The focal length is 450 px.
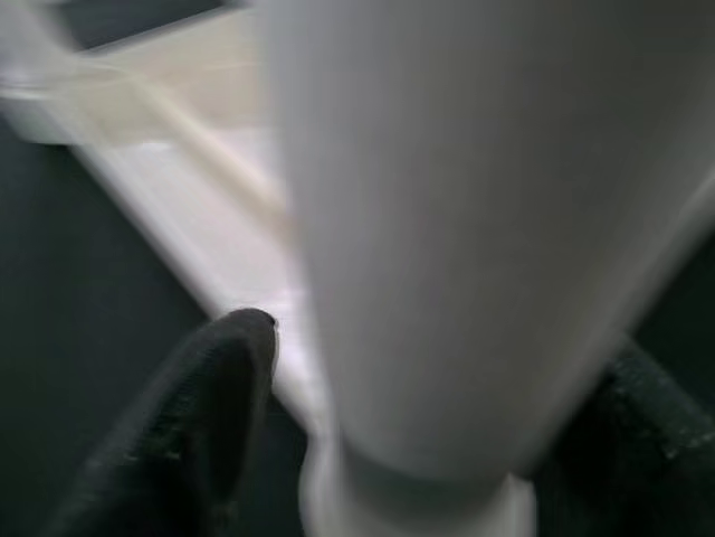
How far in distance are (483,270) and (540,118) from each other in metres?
0.02

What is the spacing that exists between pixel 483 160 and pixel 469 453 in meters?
0.04

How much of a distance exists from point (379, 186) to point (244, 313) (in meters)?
0.05

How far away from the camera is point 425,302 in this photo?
56 mm

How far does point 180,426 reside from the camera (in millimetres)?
61

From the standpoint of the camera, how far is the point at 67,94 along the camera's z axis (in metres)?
0.26

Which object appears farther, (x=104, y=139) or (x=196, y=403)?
(x=104, y=139)

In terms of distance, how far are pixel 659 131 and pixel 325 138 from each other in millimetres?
34

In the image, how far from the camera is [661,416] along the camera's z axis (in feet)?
0.20

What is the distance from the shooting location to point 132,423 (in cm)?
6.1

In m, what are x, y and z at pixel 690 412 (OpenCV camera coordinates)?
(0.044, 0.020, 0.061)

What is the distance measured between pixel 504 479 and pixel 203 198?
0.635 feet

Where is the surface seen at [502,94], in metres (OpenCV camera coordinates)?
(0.013, -0.016, 0.042)

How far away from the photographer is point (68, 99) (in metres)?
0.26

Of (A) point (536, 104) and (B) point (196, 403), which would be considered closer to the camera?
(A) point (536, 104)

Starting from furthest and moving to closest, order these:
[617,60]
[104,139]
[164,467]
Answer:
[104,139] > [164,467] > [617,60]

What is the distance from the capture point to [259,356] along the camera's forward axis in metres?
0.08

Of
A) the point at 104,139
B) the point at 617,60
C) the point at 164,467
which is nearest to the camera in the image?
the point at 617,60

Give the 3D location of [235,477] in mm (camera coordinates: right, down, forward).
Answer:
(-20, 34, 73)

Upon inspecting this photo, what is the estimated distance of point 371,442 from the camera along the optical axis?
69 millimetres

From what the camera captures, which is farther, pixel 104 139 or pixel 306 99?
pixel 104 139

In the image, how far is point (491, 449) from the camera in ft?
0.21
